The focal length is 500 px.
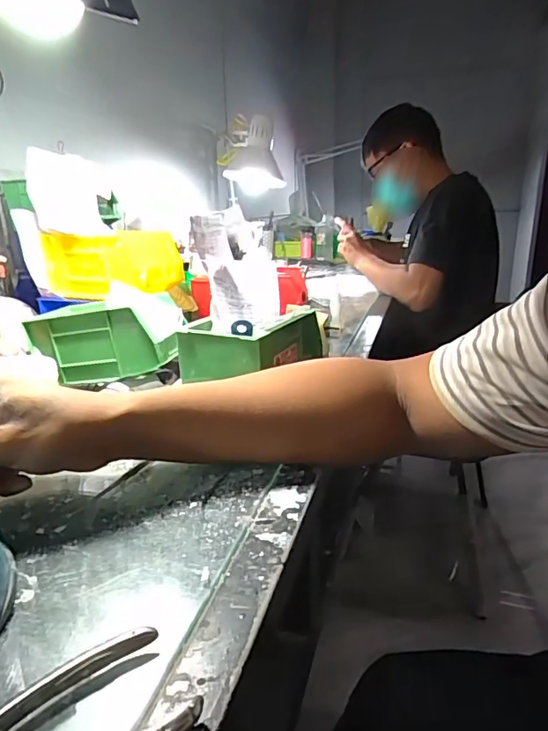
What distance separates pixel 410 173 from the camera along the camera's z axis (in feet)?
4.235

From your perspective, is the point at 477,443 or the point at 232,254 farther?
the point at 232,254

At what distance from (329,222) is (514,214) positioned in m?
1.200

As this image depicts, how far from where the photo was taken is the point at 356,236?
1.276 metres

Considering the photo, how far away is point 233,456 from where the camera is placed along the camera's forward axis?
40.3 centimetres

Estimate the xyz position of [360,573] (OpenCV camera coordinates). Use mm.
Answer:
(217, 520, 1258)

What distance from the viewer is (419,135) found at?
1.293 meters

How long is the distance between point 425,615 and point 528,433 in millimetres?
1018

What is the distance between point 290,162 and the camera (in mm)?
2351

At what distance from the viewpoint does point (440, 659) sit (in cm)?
53.7

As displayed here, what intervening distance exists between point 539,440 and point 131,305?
48.0cm

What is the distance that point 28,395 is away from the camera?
354 mm

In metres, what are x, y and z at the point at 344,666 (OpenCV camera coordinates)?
(0.154, 0.652, 1.092)

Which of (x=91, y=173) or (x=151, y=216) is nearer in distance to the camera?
(x=91, y=173)

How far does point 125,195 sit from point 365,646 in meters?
1.254

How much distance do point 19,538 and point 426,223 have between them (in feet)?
3.299

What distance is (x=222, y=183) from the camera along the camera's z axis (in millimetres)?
1681

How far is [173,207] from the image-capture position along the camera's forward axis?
1466 mm

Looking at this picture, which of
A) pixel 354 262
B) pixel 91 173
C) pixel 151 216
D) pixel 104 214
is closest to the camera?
pixel 91 173

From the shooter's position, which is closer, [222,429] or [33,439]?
[33,439]

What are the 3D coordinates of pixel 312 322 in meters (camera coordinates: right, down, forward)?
(0.045, -0.050, 0.595)

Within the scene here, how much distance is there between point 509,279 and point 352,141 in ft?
3.401

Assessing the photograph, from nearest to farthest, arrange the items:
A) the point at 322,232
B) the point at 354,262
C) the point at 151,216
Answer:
the point at 354,262 < the point at 151,216 < the point at 322,232
